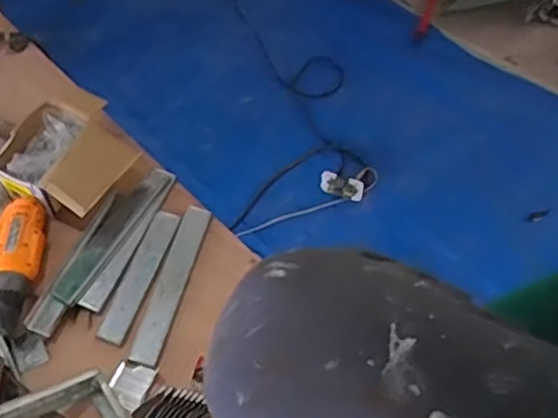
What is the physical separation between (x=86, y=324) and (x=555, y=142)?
4.627 feet

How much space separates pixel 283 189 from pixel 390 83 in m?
0.457

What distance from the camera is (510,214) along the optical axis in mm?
1672

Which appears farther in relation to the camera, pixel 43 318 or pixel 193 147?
pixel 193 147

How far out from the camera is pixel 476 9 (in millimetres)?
2040

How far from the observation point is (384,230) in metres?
1.686

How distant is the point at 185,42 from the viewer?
193.2 centimetres

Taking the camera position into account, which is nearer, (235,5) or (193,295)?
(193,295)

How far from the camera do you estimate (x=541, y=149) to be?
1.768 metres

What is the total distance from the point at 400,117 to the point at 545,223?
18.82 inches

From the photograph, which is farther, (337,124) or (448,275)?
(337,124)

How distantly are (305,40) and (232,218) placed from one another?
2.037 feet

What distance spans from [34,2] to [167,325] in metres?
1.842

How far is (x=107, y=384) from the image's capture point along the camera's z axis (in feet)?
2.511

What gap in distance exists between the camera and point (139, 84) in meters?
1.883

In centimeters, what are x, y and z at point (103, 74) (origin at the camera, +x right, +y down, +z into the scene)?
(-52.1, -39.7, 190.3)

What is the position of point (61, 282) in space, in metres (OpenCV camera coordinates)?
(-0.283, 0.096, 0.836)

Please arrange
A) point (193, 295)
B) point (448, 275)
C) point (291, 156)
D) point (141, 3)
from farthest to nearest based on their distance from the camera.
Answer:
point (141, 3) → point (291, 156) → point (448, 275) → point (193, 295)

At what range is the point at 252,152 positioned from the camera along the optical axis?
1862 mm

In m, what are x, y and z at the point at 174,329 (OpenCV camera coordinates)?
(-0.132, 0.152, 0.815)

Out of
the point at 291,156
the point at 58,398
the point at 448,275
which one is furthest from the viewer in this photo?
the point at 291,156

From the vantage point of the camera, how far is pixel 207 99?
191.8cm

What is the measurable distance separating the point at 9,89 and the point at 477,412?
94.8 cm
